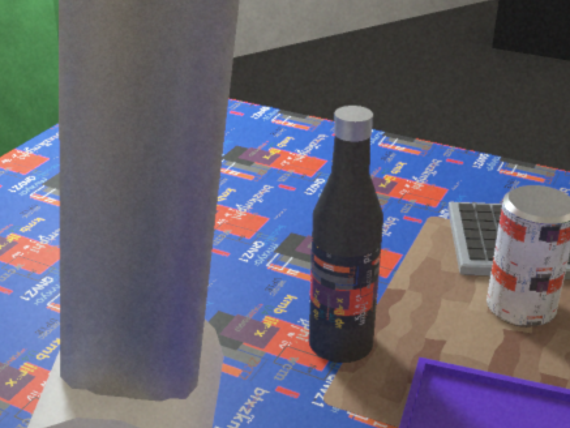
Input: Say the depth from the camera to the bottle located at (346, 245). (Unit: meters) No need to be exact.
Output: roughly 0.71 m
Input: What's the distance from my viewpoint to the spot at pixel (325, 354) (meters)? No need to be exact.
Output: roughly 0.77 m
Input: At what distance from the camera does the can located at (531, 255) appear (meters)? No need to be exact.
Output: roughly 0.78 m
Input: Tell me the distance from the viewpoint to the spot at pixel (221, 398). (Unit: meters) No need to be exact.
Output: roughly 0.73 m
